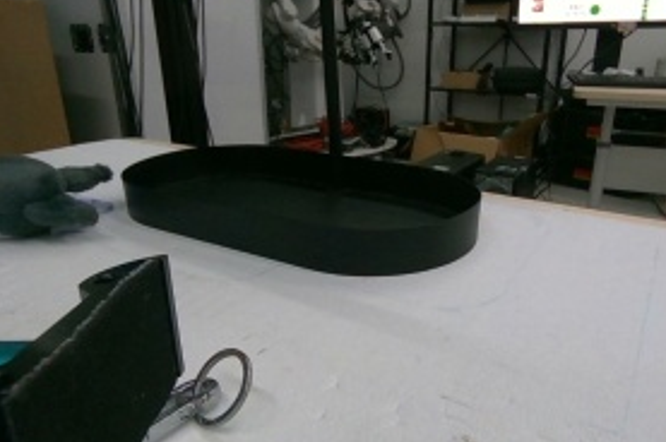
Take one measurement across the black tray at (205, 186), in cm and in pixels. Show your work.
Actual size ≈ 25.5 cm
Opposite edges: (126, 187), (477, 232)
Size in pixels = √((477 − 126)² + (232 − 187)²) = 354 px
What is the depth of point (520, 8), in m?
1.600
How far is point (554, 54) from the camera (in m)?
3.016
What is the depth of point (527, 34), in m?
3.039
